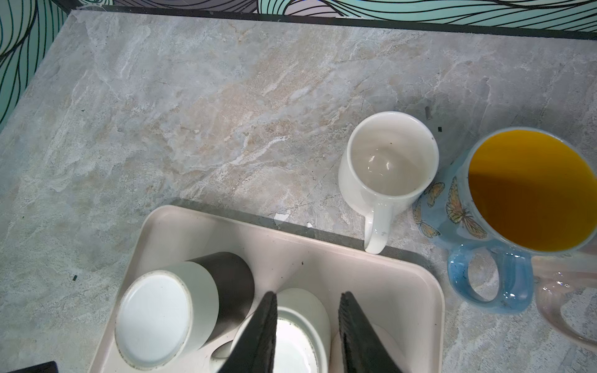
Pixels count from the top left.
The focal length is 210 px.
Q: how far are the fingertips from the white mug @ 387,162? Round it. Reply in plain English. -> That's about 23 cm.
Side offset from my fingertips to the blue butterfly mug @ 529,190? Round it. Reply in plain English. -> My estimate is 20 cm right.
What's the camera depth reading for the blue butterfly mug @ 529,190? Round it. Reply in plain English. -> Roughly 19 cm from the viewpoint.
